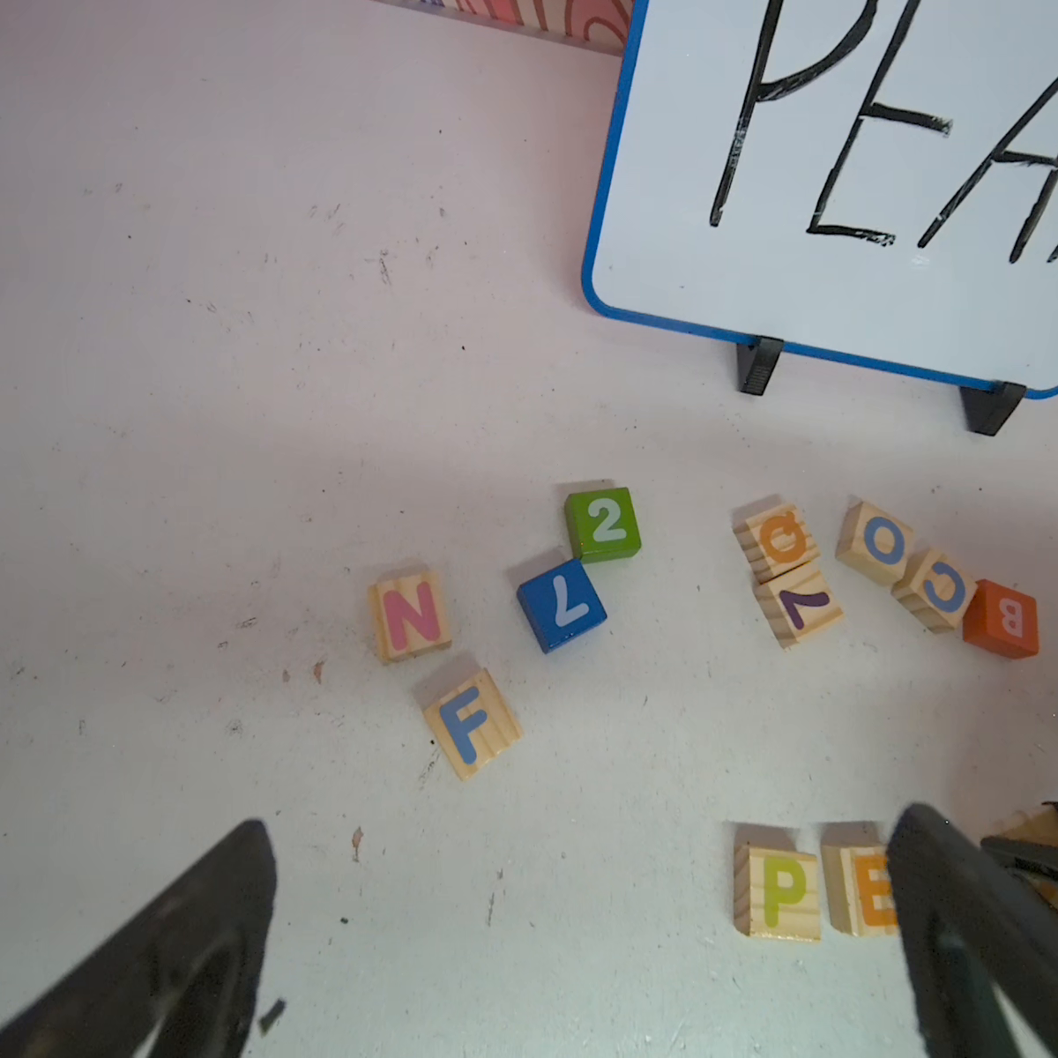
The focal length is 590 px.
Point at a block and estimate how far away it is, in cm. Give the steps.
Position in the image: (776, 879)
Edge pixels: (734, 892), (818, 892)
Apparent size = 818 - 734 = 84 px
Actual size ~ 3.4 cm
Depth = focal length * actual size / apparent size = 590 * 3.4 / 84 = 23.9 cm
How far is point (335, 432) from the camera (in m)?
0.28
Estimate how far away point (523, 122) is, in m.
0.38
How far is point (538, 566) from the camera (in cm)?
27.5
